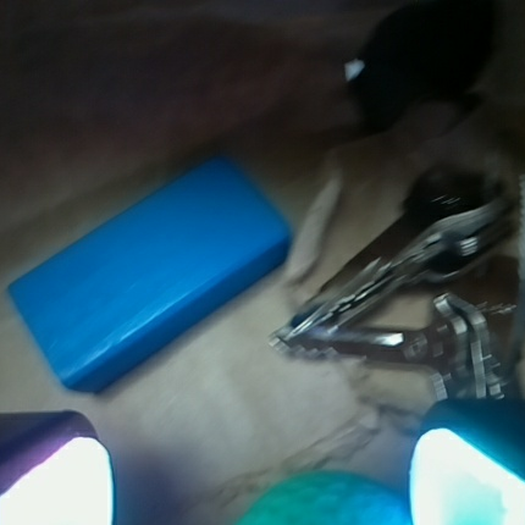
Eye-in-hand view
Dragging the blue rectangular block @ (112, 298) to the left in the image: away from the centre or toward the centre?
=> away from the centre
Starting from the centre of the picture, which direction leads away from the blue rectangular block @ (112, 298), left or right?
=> right
